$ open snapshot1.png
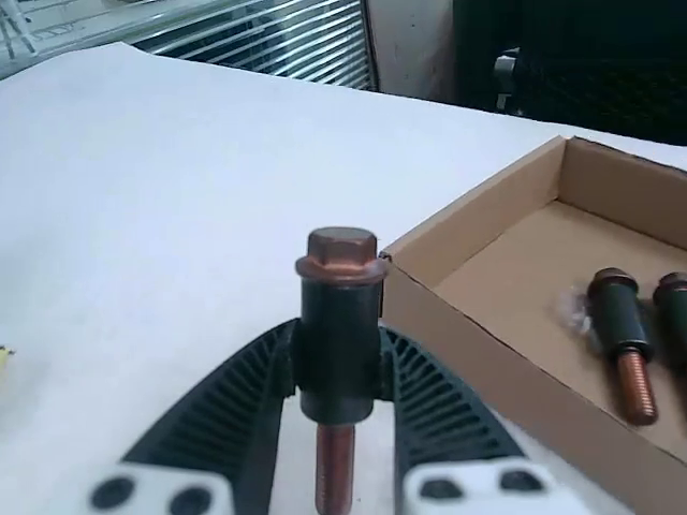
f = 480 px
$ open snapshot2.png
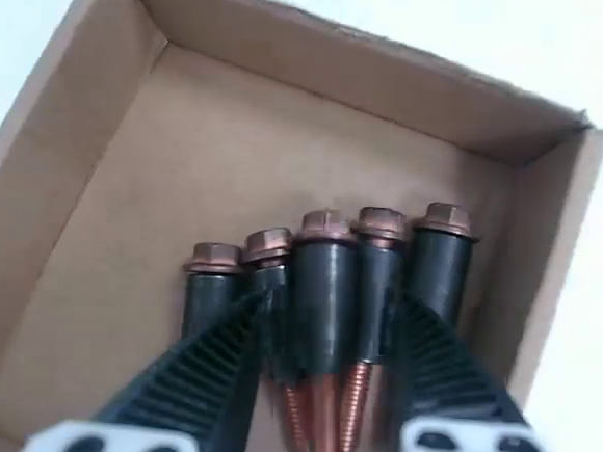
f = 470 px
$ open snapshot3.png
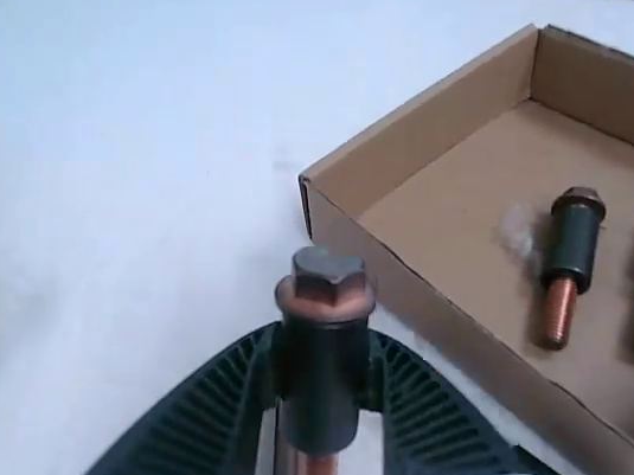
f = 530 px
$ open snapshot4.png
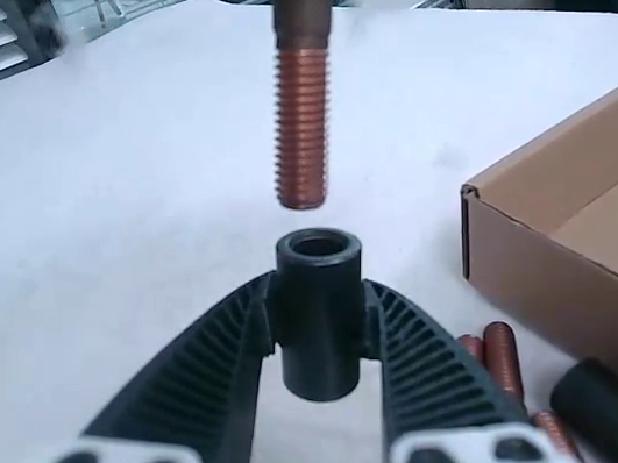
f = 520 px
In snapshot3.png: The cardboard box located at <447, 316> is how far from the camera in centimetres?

19.9 cm, roughly.

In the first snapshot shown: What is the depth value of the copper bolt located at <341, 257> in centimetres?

11.5 cm or so.

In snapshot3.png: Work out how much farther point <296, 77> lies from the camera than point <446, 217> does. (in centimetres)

Depth difference is 8.5 cm.

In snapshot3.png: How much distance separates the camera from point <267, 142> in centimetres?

The depth is 30.8 cm.

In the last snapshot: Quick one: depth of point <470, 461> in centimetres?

It's roughly 7.6 cm from the lens.

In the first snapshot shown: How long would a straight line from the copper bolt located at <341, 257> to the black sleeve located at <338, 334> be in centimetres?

Best guess: 1.9 cm.

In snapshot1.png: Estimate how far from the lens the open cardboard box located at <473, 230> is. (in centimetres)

25.5 cm, roughly.

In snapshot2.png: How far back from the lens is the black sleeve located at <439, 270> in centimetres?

About 14.9 cm.

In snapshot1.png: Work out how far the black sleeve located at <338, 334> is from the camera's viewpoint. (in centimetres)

The camera is 11.6 cm from the black sleeve located at <338, 334>.

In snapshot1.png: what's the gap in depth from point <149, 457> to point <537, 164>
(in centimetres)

by 18.8 cm

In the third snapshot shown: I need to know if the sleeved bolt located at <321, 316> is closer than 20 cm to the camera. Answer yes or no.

yes

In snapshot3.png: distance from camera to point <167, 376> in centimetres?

Point <167, 376> sits about 21.8 cm away.

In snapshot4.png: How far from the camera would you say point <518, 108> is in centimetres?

Point <518, 108> sits about 30.9 cm away.

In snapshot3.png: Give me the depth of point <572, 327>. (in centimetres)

About 21.7 cm from the camera.

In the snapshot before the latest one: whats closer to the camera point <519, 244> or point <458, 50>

Point <519, 244> is closer to the camera.

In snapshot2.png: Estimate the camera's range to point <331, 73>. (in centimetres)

15.9 cm from the camera.

